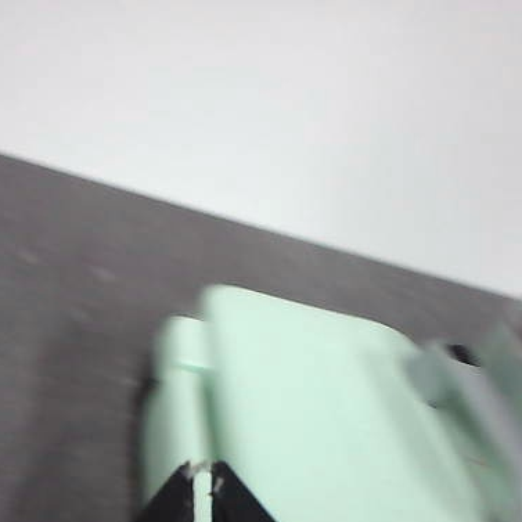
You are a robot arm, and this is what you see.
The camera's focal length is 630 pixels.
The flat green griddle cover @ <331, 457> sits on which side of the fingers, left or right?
Hmm, right.
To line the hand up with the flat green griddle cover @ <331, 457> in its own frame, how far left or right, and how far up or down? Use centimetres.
In the gripper frame, pointing the fingers straight at the flat green griddle cover @ <331, 457> calls for a shift of 6.4 centimetres to the right and 10.0 centimetres down.
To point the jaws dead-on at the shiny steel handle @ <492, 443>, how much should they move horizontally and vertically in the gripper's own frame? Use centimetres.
To line the gripper up with the shiny steel handle @ <492, 443> in its own frame, it should move 14.9 centimetres to the right and 9.8 centimetres down.
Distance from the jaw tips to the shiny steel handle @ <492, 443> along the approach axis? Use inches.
Around 7.2 inches forward.
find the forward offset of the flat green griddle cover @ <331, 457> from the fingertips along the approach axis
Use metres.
The flat green griddle cover @ <331, 457> is 0.171 metres ahead.
